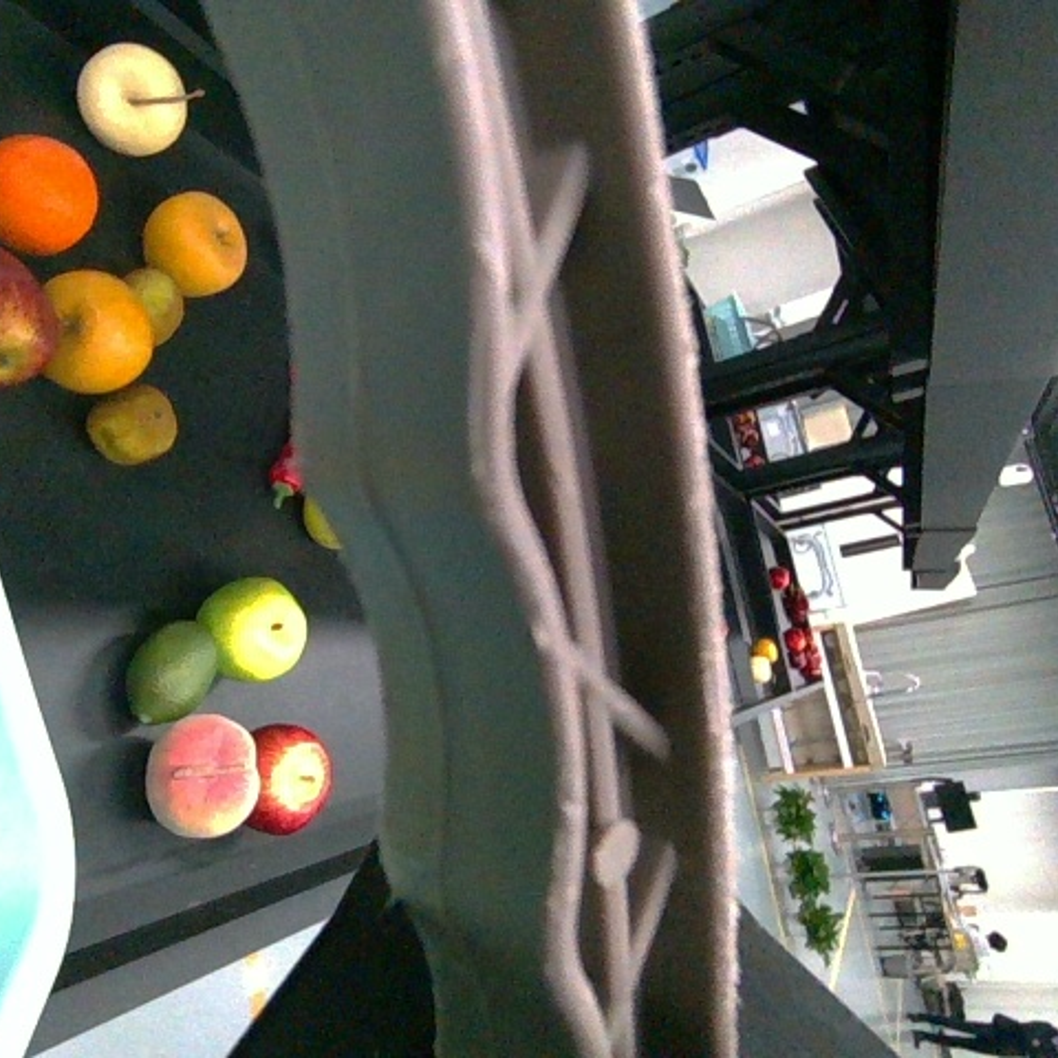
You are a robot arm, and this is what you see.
Question: In camera-relative terms, what left/right, up/down and forward/back movement carries the orange @ (31, 188) to the position of the green apple @ (256, 622)? (Unit: cm) Round it.
Answer: Right: 13 centimeters, down: 28 centimeters and forward: 8 centimeters.

Question: Is the green apple less than 9 centimeters in width? (yes/no)
Answer: Yes.

